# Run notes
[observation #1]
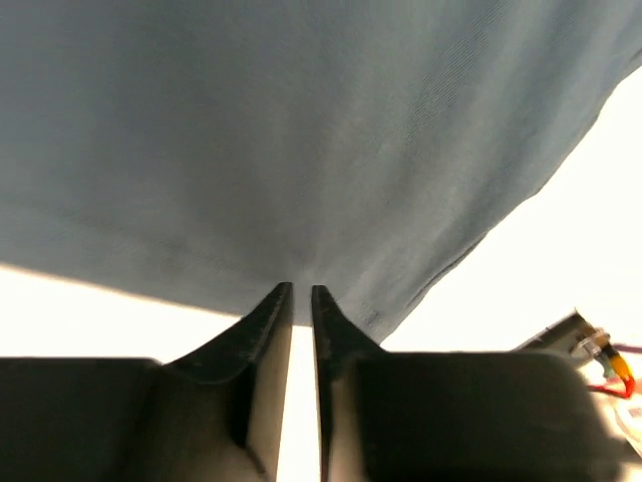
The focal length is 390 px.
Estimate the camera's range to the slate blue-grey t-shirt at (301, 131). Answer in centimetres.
I'd estimate 11.5 centimetres.
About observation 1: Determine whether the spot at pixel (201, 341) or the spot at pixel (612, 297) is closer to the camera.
The spot at pixel (201, 341) is in front.
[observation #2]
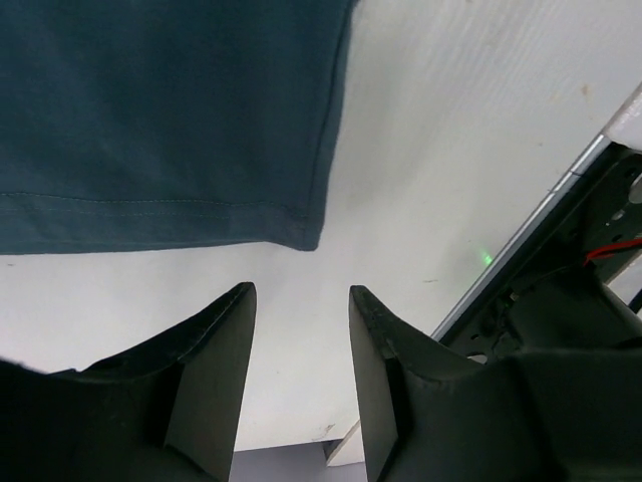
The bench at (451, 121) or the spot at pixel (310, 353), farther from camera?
The spot at pixel (310, 353) is further.
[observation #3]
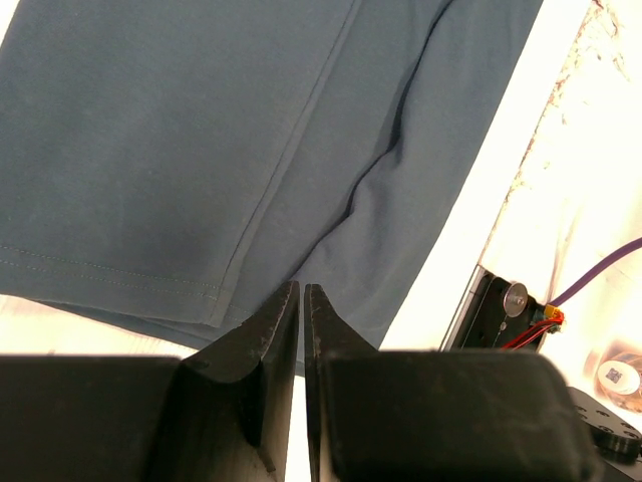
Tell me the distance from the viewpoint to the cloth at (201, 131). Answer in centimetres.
20.5 centimetres from the camera.
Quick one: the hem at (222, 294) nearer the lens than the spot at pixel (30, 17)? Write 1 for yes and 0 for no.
0
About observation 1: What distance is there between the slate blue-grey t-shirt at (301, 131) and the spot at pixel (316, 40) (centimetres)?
About 2.5 centimetres.
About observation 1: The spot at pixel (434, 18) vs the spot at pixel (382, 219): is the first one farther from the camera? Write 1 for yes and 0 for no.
0
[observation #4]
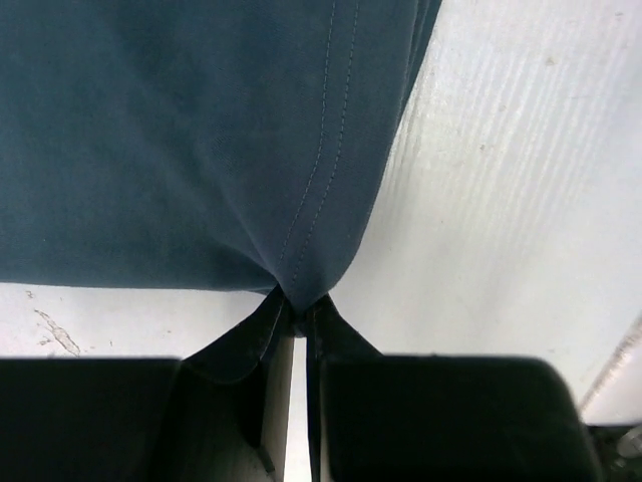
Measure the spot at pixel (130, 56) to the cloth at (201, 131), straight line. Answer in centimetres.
approx 2.9 centimetres
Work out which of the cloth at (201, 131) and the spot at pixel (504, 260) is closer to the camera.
The cloth at (201, 131) is nearer.
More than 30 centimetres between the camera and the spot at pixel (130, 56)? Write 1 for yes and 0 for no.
0
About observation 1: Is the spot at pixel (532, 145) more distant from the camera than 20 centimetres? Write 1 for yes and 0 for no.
0
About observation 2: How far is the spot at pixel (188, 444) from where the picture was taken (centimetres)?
The spot at pixel (188, 444) sits about 7.7 centimetres away.
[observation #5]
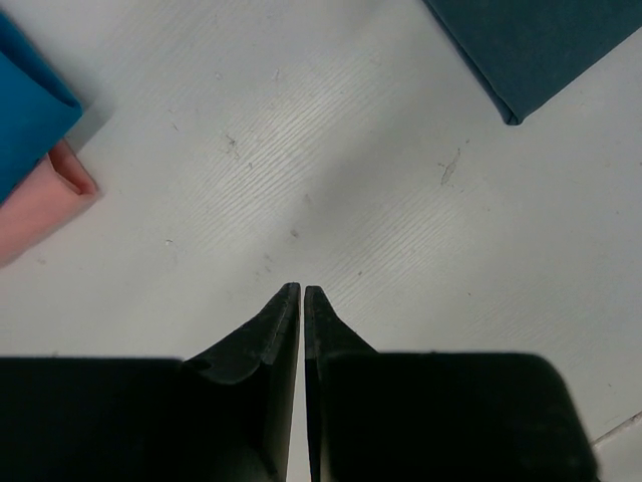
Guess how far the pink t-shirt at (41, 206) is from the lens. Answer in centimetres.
Around 28.0 centimetres.
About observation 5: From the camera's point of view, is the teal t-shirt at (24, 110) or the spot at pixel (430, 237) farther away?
The spot at pixel (430, 237) sits farther back.
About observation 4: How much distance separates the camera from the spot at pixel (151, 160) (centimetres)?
Roughly 13.1 centimetres from the viewpoint.
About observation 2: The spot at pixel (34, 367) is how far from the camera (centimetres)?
Somewhere near 20.2 centimetres.
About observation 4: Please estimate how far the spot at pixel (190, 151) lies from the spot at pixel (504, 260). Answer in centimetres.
That's roughly 14.1 centimetres.
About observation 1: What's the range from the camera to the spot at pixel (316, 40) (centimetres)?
9.9 centimetres, roughly.
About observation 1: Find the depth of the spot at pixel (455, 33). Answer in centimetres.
That's 10.7 centimetres.
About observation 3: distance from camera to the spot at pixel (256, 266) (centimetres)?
Its depth is about 23.1 centimetres.
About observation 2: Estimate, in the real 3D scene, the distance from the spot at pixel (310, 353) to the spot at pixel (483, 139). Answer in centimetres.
Roughly 16.5 centimetres in a straight line.
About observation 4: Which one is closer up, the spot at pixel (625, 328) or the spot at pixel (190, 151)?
The nearer one is the spot at pixel (190, 151).
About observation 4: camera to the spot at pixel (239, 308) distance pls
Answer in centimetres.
The depth is 17.4 centimetres.
